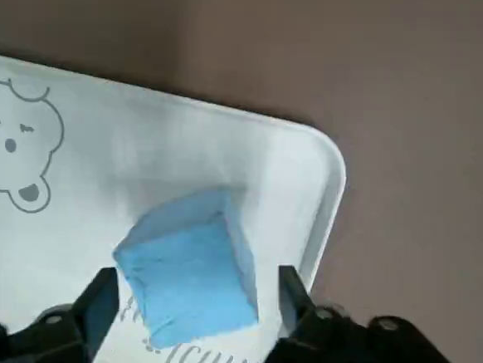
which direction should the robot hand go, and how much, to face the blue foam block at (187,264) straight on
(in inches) 0.2 in left, 0.4 in up
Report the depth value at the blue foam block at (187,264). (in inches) 5.8 in
